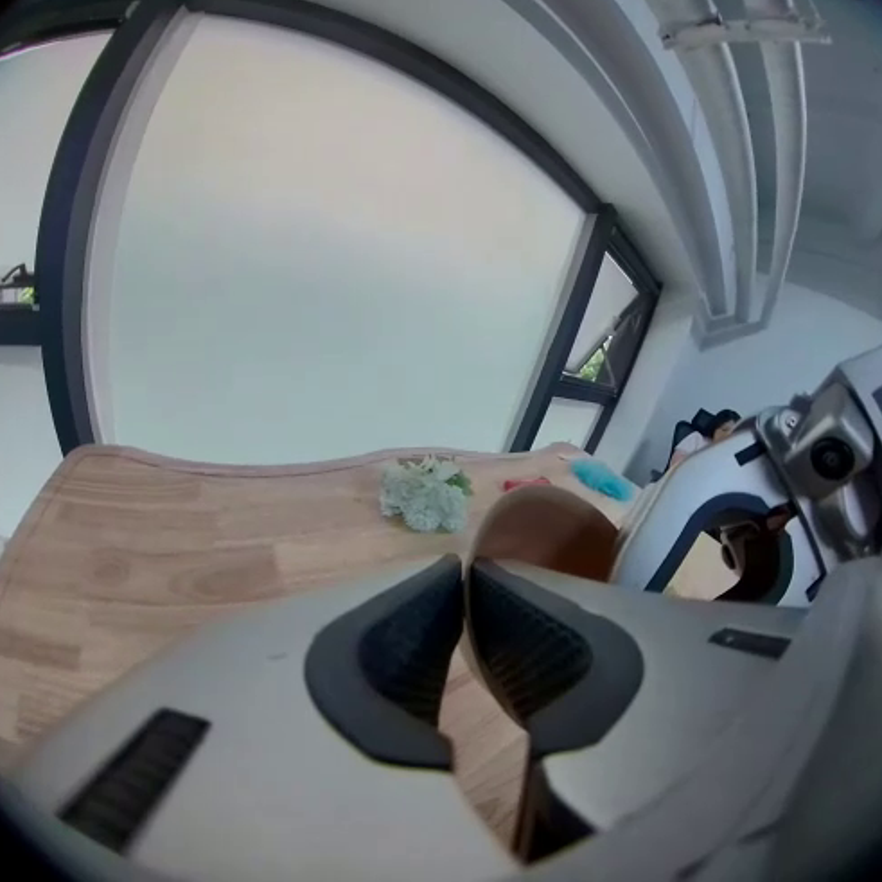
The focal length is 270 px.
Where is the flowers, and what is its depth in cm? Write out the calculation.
Location: (424, 496)
Edge pixels: (379, 494), (469, 494)
Apparent size = 469 - 379 = 90 px
True size ≈ 13.6 cm
Distance from the camera = focal length * true size / apparent size = 270 * 13.6 / 90 = 40.8 cm
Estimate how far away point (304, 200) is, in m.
0.500
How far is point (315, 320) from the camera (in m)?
0.651
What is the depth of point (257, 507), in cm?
31.2
